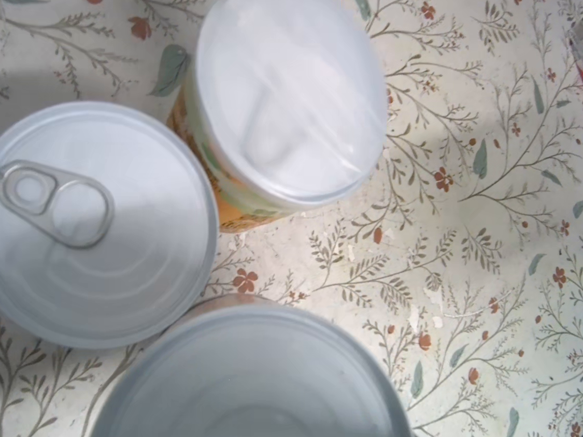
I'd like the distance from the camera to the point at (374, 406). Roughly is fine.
8 centimeters, roughly.

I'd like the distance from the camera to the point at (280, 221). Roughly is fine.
21 centimeters, roughly.

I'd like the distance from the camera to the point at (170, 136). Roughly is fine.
12 centimeters, roughly.

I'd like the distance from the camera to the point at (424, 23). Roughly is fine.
30 centimeters, roughly.

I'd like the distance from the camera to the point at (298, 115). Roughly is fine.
12 centimeters, roughly.

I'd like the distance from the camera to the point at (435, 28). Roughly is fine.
31 centimeters, roughly.

